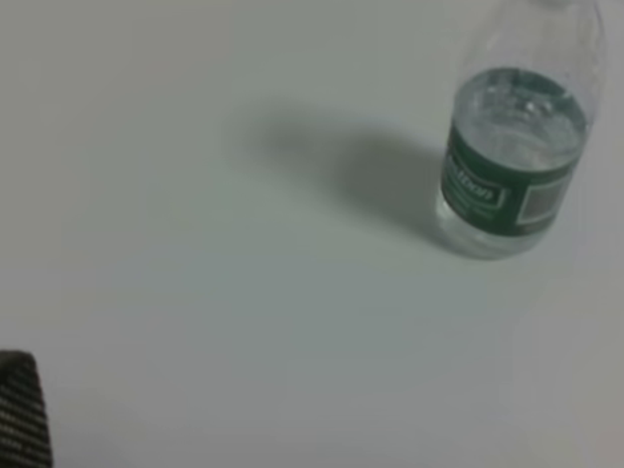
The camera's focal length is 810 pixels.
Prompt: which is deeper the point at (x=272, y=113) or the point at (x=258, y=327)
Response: The point at (x=272, y=113) is deeper.

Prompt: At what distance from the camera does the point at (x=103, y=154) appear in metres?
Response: The depth is 0.467 metres.

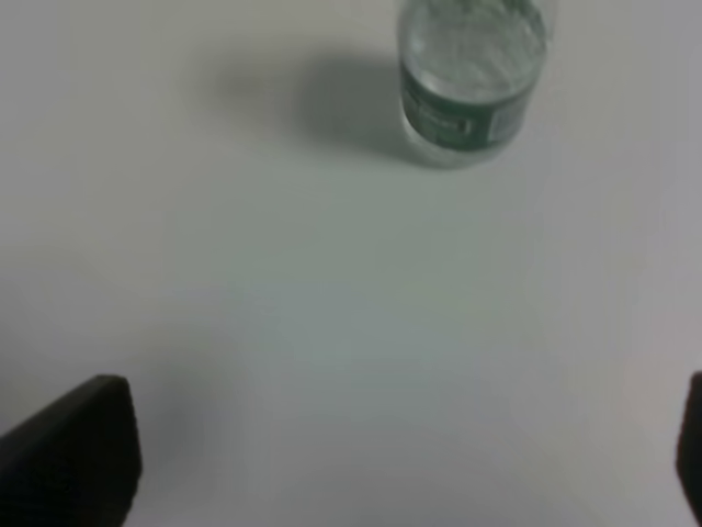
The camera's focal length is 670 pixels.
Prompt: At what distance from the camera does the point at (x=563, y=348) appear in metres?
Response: The depth is 0.301 metres.

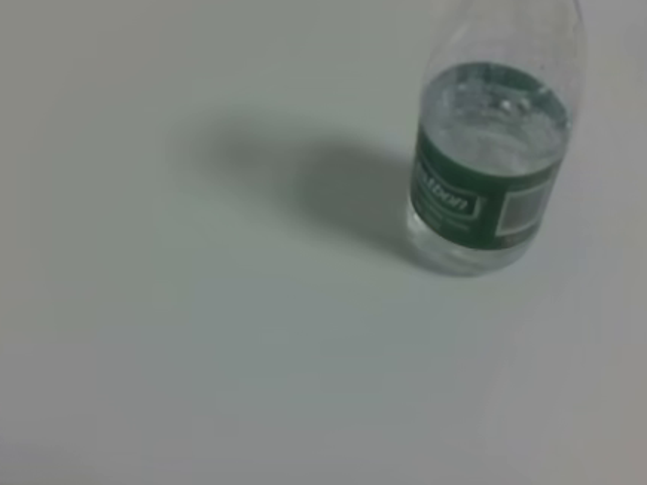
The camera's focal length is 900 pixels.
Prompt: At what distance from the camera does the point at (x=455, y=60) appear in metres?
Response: The depth is 0.337 metres.

